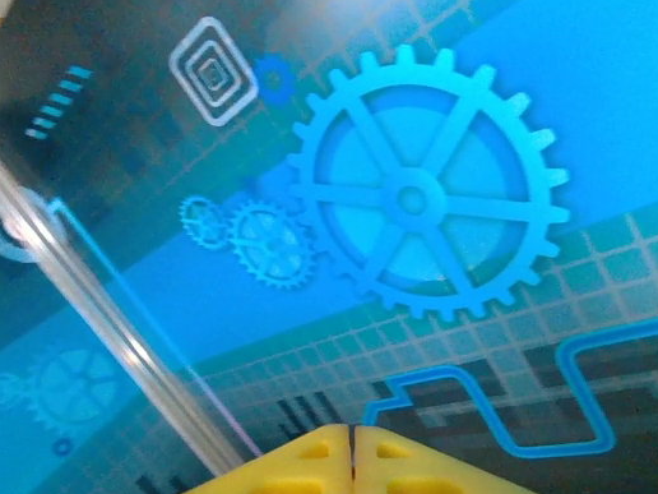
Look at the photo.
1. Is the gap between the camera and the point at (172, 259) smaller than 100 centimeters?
Yes
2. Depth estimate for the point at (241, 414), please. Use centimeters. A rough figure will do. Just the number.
85
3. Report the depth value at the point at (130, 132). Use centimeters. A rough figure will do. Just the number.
65
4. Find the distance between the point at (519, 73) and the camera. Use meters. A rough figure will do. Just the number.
0.40
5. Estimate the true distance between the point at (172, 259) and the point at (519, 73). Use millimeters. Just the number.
530
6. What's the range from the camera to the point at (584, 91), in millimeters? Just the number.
381
